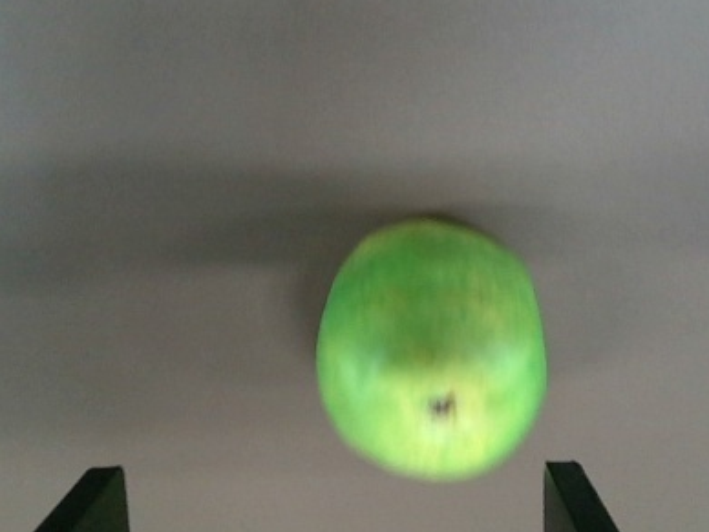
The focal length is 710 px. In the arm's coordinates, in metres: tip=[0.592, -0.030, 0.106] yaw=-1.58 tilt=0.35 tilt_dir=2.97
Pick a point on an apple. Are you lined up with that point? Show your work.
Apple: pixel (428, 335)
Going straight down, the gripper lands at: (355, 330)
Error right in the picture ≈ 0.022 m
Error up in the picture ≈ 0.002 m
Picture right, in the arm's axes = (cos(yaw), sin(yaw)) = (cos(-1.58), sin(-1.58)) = (-0.009, -1.000)
Picture up, in the arm's axes = (-sin(yaw), cos(yaw)) = (1.000, -0.009)
Move = error right × picture right + error up × picture up = 0.022 × (-0.009, -1.000) + 0.002 × (1.000, -0.009) = (0.002, -0.022) m
Goal = tip + move = (0.592, -0.030) + (0.002, -0.022) = (0.594, -0.052) m
Length of the move = √(0.002² + (-0.022)²) = 0.022 m
Lined up (within 0.02 m)? 0.022 ≥ 0.02, so no
